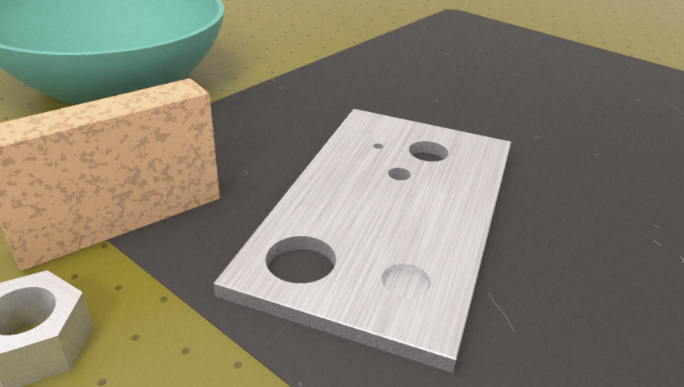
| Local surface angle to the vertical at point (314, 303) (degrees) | 90° |
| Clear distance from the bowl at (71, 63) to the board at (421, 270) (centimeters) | 11.0 centimetres |
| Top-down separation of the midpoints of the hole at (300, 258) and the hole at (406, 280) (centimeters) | 5.0 centimetres |
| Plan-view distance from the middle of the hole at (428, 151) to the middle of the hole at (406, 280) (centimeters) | 11.8 centimetres |
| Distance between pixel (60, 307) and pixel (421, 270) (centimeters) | 15.3 centimetres |
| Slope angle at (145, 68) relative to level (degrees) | 65° |
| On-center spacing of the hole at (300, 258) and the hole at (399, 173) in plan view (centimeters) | 9.2 centimetres |
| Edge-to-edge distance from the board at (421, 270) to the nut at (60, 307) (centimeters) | 5.1 centimetres |
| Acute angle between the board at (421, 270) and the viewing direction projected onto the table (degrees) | 19° |
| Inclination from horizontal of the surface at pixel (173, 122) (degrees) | 90° |
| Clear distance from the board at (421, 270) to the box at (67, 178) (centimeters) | 3.6 centimetres |
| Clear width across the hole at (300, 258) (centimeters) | 3.3 centimetres |
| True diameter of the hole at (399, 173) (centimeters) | 1.3 centimetres |
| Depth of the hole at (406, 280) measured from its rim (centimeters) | 0.4 centimetres |
